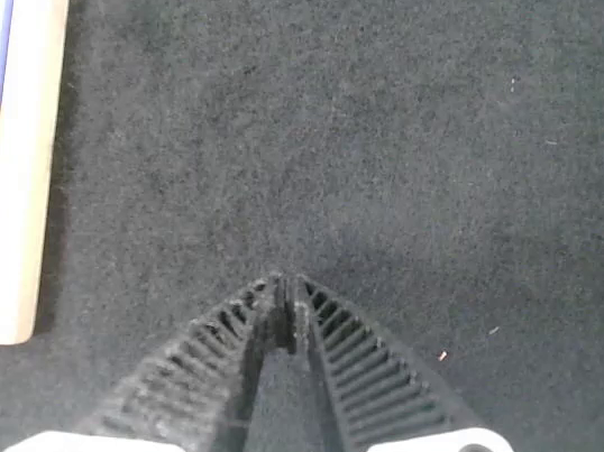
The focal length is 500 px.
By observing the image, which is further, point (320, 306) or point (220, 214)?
point (220, 214)

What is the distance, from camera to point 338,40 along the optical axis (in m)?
0.142

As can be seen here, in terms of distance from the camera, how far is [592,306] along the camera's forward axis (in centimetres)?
13.0

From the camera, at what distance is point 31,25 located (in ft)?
0.486

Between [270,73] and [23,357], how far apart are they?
0.102 m

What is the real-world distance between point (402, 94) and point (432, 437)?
0.305ft

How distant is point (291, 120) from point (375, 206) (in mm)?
34

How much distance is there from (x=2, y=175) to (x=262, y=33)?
8.1 cm

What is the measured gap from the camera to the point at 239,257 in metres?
0.139

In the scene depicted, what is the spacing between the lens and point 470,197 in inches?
5.31

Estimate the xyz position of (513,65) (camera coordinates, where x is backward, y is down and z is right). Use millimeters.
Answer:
(-137, -44, 58)

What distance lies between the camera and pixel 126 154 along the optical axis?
0.144 meters

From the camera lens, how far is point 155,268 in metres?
0.141

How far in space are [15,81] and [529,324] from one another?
0.155 m

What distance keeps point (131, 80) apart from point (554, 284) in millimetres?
128

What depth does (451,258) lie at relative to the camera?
0.134m

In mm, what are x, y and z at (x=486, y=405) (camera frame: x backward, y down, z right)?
(-130, 47, 48)

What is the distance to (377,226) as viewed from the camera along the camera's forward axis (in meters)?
0.136

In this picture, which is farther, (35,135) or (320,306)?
(35,135)

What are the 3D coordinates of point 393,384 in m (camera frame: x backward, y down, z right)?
(-0.090, 0.028, 0.016)
